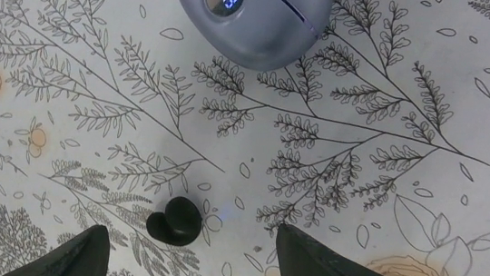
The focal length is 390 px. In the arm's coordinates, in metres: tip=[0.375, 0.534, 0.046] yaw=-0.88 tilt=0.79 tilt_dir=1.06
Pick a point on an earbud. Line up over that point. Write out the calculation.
Earbud: at (172, 224)
Where the gripper would land: (220, 213)
Error right in the image ~ -0.019 m
Error up in the image ~ -0.004 m
Image right, in the arm's axes = (cos(yaw), sin(yaw)) = (cos(-0.88), sin(-0.88)) = (0.637, -0.771)
Image up, in the arm's axes = (-sin(yaw), cos(yaw)) = (0.771, 0.637)
Move = error right * image right + error up * image up = -0.019 * (0.637, -0.771) + (-0.004) * (0.771, 0.637) = (-0.015, 0.012) m
New position = tip + move = (0.375, 0.534) + (-0.015, 0.012) = (0.360, 0.546) m
Length of the move = sqrt((-0.015)**2 + 0.012**2) = 0.019 m
Lined up before the move (within 0.02 m)? 0.019 < 0.02, so yes
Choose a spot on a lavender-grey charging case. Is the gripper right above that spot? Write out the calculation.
Lavender-grey charging case: at (256, 4)
Where the gripper would land: (220, 213)
Error right in the image ~ 0.022 m
Error up in the image ~ 0.083 m
Image right, in the arm's axes = (cos(yaw), sin(yaw)) = (cos(-0.88), sin(-0.88)) = (0.637, -0.771)
Image up, in the arm's axes = (-sin(yaw), cos(yaw)) = (0.771, 0.637)
Move = error right * image right + error up * image up = 0.022 * (0.637, -0.771) + 0.083 * (0.771, 0.637) = (0.078, 0.036) m
New position = tip + move = (0.375, 0.534) + (0.078, 0.036) = (0.453, 0.570) m
Length of the move = sqrt(0.078**2 + 0.036**2) = 0.086 m
Lined up (within 0.02 m)? 0.086 >= 0.02, so no
